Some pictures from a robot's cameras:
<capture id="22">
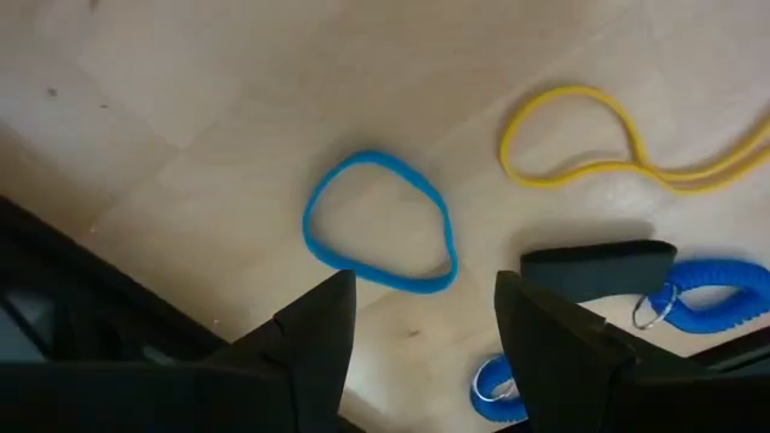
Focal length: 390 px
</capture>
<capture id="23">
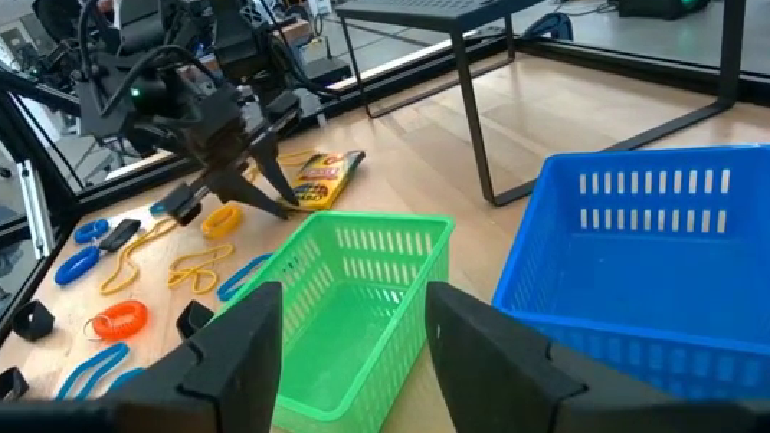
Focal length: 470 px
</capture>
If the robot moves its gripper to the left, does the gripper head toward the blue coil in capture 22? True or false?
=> False
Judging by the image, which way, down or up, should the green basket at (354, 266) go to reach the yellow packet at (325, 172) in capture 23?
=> Up
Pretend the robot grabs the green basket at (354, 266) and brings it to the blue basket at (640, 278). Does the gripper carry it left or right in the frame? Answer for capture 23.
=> Right
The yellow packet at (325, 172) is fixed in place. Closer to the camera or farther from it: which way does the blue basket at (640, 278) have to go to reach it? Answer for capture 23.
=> Farther
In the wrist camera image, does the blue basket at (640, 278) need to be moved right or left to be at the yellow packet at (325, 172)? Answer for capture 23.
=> Left
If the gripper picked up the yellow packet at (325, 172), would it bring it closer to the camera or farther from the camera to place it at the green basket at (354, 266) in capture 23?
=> Closer
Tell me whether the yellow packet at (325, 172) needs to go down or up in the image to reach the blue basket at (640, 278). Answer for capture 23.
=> Down
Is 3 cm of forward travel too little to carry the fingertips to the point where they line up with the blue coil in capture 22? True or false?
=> True
